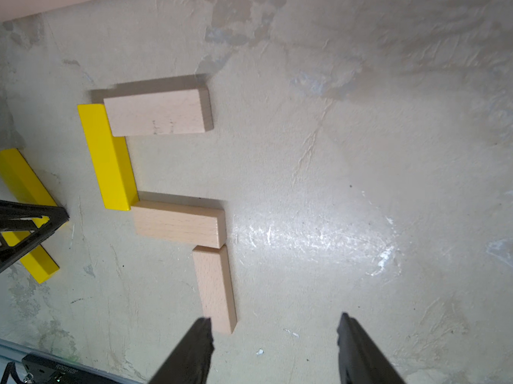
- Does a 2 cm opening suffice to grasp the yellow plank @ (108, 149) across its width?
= no
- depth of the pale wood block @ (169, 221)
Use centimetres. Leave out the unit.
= 23.2
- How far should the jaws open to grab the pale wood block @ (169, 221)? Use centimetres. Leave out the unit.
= 3.2
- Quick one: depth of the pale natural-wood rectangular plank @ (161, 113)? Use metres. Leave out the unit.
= 0.198
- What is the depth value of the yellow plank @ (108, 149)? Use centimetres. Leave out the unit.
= 22.5
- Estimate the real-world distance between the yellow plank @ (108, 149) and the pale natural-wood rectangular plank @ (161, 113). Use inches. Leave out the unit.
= 2.7
